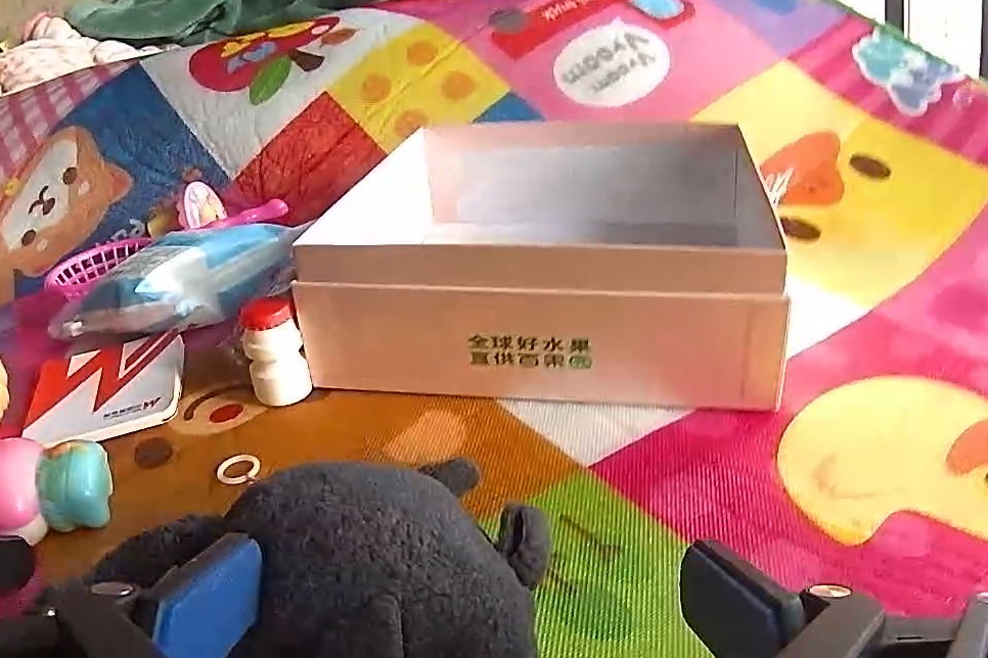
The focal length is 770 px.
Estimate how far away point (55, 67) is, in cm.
81.6
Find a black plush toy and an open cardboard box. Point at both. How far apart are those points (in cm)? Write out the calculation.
Black plush toy: at (379, 598), depth ≈ 12.1 cm
Open cardboard box: at (543, 291), depth ≈ 28.4 cm
Gap across the image ≈ 7.9 cm
Depth gap = 28.4 − 12.1 = 16.3 cm
Total distance = √(gap across the image² + depth gap²) = √(7.9² + 16.3²) = 18.1 cm
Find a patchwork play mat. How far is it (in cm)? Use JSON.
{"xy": [922, 312], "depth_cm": 34.2}
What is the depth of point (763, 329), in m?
0.270
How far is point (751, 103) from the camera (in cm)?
49.5
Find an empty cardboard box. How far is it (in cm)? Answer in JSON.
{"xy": [543, 342], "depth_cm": 29.6}
